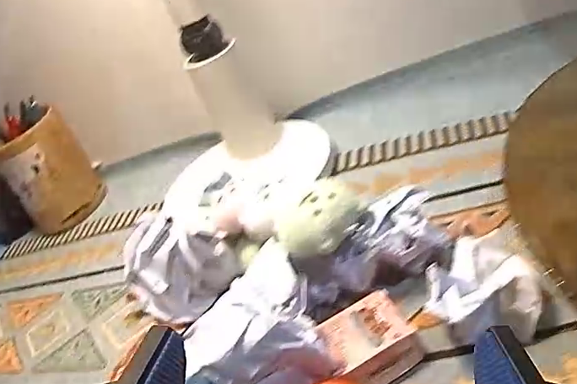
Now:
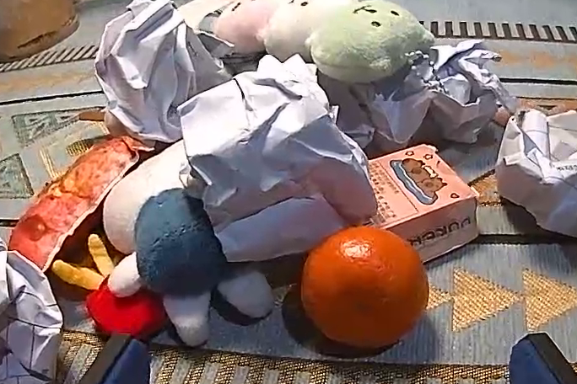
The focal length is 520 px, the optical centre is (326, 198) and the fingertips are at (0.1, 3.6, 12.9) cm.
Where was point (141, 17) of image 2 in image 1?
[148, 237]
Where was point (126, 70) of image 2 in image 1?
[149, 279]
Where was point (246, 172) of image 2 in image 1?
[236, 370]
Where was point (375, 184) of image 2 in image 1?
[339, 337]
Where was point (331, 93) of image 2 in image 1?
[300, 266]
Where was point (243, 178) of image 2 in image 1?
[235, 373]
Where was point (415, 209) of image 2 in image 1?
[368, 352]
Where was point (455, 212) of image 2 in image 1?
[399, 347]
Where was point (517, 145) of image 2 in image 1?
[432, 292]
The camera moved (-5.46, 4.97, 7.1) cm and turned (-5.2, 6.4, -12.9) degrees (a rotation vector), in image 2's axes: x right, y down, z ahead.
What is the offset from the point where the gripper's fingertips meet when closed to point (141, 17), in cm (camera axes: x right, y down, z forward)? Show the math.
Same point in image 1: (148, 237)
Lens distortion: too large to triangulate
Depth: about 21.0 cm
Right of the camera: about -8.2 cm
Down from the camera: about -8.0 cm
From the fingertips = (right, down, depth) - fingertips = (-8.2, -8.0, 21.0) - (0.1, 3.6, 12.9) = (-8.3, -11.6, 8.1) cm
Would the fingertips close on that exact spot? no
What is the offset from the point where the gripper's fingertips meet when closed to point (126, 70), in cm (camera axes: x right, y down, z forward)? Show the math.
Same point in image 1: (149, 279)
Lens distortion: too large to triangulate
Depth: about 20.7 cm
Right of the camera: about -8.6 cm
Down from the camera: about -5.5 cm
From the fingertips = (right, down, depth) - fingertips = (-8.6, -5.5, 20.7) - (0.1, 3.6, 12.9) = (-8.7, -9.1, 7.8) cm
Would the fingertips close on that exact spot? no
